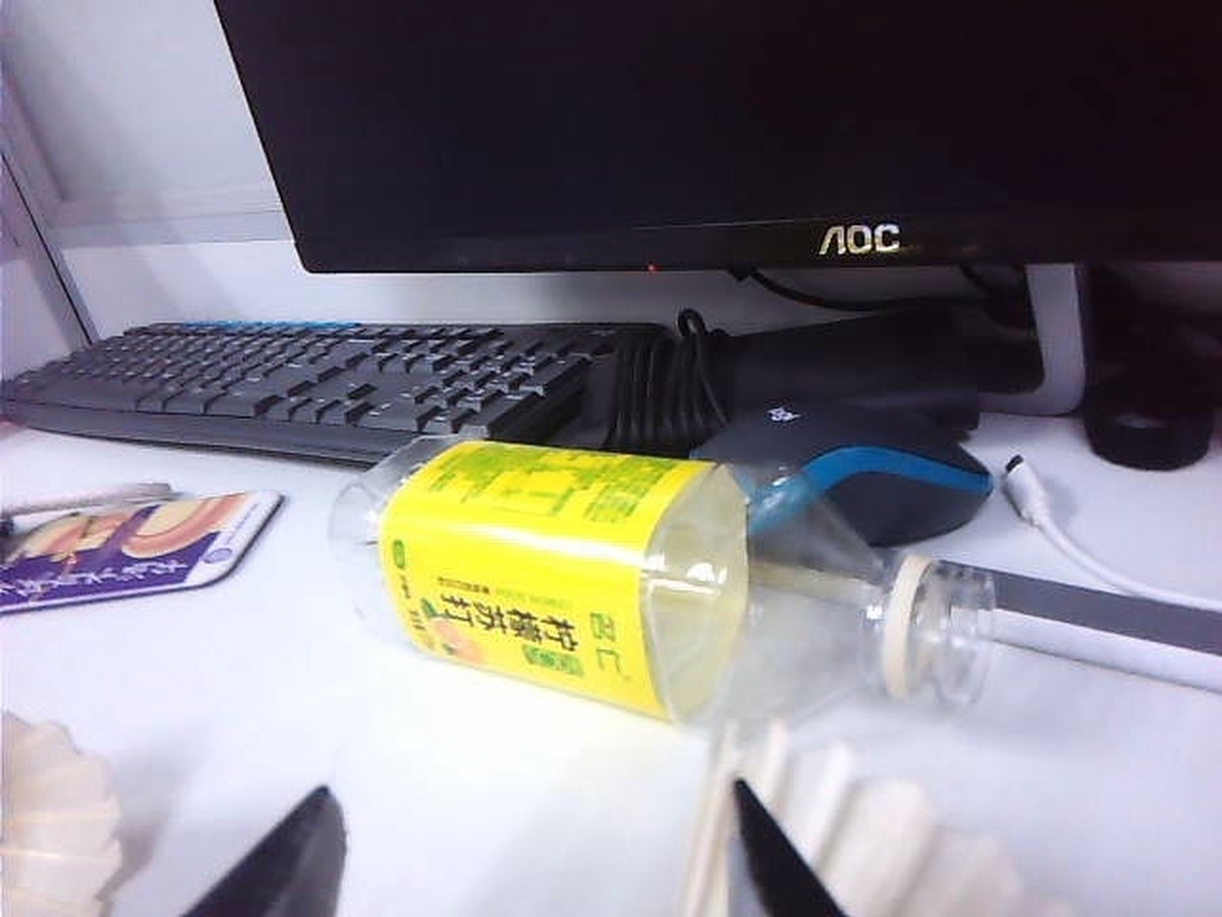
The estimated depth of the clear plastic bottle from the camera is 195 mm.
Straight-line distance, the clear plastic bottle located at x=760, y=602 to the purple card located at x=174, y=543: 266 mm.
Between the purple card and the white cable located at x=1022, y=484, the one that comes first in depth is the white cable.
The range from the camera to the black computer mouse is 252 mm.
